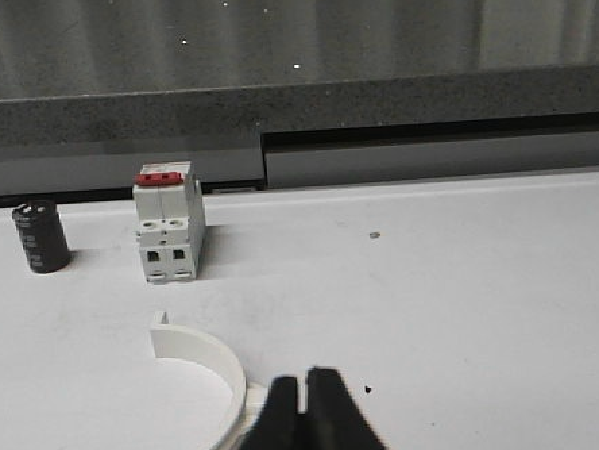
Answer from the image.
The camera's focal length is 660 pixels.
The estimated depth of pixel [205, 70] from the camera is 57.0 centimeters.
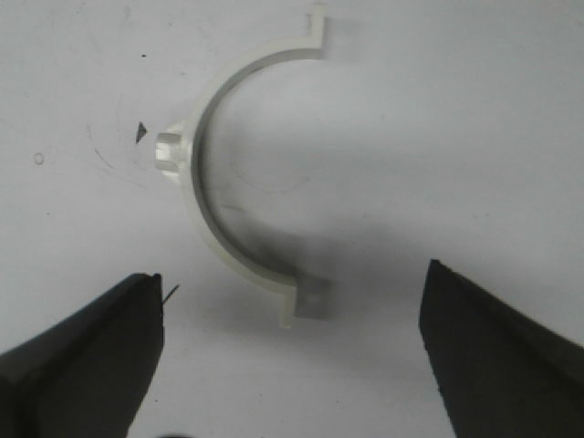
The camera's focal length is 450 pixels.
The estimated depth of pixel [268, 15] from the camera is 22.4 centimeters.
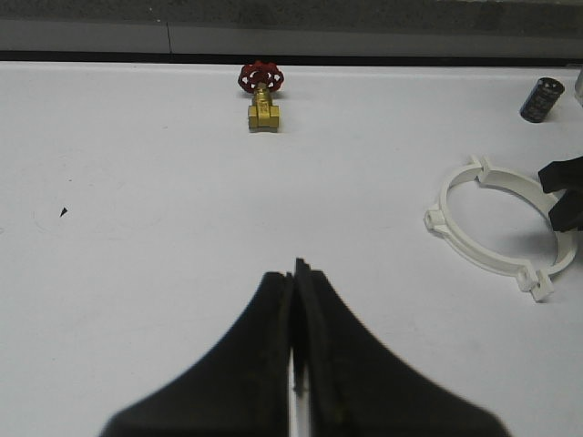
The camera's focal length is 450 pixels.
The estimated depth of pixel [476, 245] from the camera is 39.9 centimeters.
